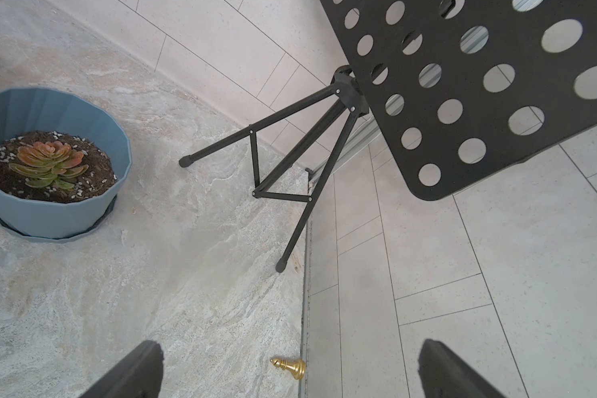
the blue-grey faceted pot @ (15, 111) depth along approach from the fingertips:
240mm
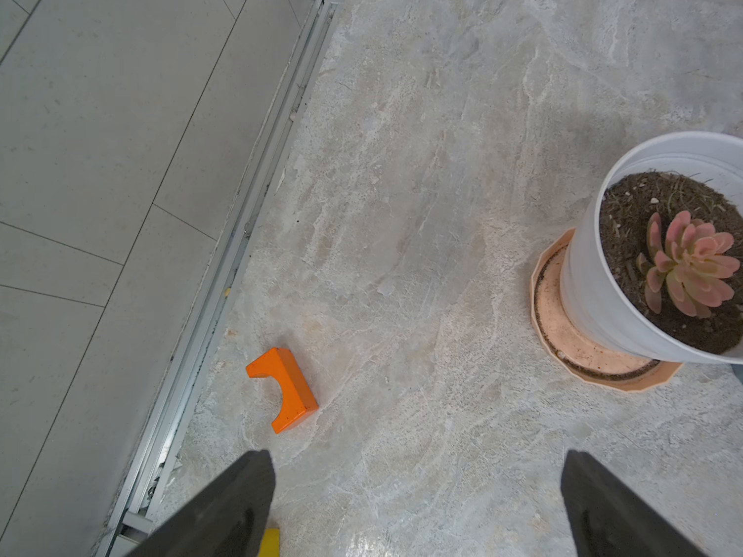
the orange block @ (278, 366) depth along approach from the fingertips:
151mm
